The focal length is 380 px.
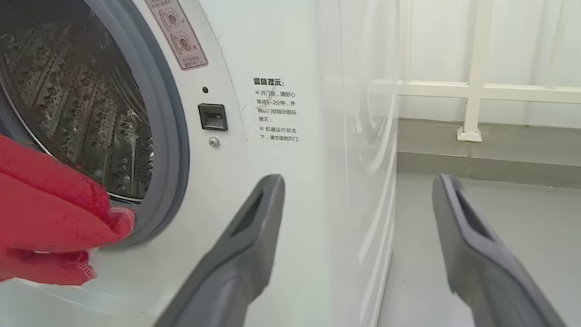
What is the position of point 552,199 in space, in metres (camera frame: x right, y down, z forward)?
(0.649, 0.095, 0.858)

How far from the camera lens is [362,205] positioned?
387 millimetres

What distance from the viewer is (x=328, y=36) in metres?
0.233

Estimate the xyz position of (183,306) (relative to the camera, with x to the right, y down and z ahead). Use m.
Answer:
(-0.018, 0.024, 0.070)

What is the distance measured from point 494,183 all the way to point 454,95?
0.263m

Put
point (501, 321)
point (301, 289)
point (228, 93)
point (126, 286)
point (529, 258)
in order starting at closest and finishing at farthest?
point (501, 321) → point (228, 93) → point (301, 289) → point (126, 286) → point (529, 258)

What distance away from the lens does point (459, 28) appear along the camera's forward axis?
37.13 inches

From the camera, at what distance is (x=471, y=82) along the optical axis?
940 millimetres

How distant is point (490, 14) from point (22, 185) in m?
0.977

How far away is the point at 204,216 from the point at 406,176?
73.9 centimetres

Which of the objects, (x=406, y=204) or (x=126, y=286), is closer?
(x=126, y=286)

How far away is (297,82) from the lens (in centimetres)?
23.9

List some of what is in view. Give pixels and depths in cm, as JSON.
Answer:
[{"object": "white railing", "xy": [484, 3], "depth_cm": 84.3}]

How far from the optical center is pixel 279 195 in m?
0.100

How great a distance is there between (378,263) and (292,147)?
364mm

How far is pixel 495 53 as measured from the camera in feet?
3.101

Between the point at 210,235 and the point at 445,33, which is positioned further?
the point at 445,33

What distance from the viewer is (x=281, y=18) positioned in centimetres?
22.2
